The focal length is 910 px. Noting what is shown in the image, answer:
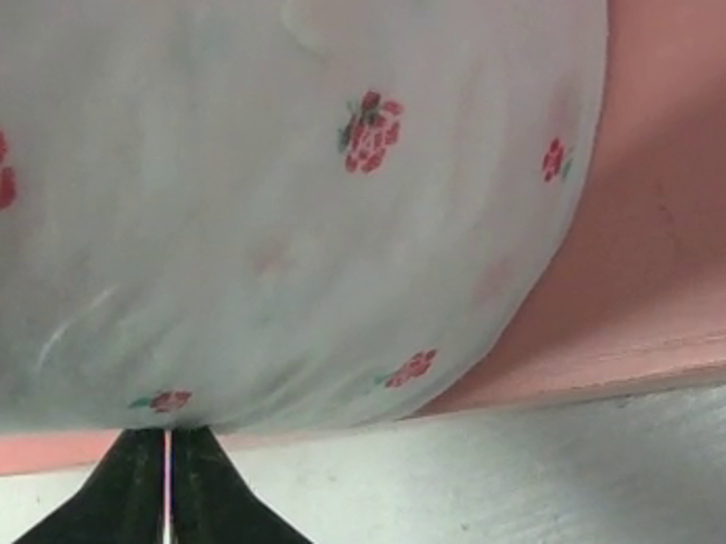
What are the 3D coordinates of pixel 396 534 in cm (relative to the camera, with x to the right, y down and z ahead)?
(0.7, 5.4, 19.0)

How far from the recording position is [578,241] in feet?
0.463

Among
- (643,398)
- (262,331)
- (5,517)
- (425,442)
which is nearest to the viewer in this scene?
(262,331)

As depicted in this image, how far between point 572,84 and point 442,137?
30 millimetres

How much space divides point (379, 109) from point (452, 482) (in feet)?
0.328

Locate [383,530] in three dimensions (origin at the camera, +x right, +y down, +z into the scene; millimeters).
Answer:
(4, 54, 192)

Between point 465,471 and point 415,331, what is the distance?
6.1 cm

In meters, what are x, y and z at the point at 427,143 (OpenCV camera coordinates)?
(0.007, -0.015, 0.113)

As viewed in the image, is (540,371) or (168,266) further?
(540,371)

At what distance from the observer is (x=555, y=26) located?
131 mm

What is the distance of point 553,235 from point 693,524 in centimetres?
5.4

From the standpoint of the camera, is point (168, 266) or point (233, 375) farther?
point (233, 375)

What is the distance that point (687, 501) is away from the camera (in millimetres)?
156

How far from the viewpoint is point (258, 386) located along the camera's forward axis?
4.64 inches

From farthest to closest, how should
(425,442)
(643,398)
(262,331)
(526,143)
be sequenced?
(425,442) → (643,398) → (526,143) → (262,331)

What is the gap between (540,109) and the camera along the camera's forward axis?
0.129 meters

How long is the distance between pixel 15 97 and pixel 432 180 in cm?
5.7

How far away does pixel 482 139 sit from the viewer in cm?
12.1

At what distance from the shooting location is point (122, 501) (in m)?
0.099

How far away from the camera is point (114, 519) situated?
93 millimetres

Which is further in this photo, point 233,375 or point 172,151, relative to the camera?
point 233,375

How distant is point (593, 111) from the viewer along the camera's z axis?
0.139m

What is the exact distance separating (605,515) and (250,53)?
0.112 m
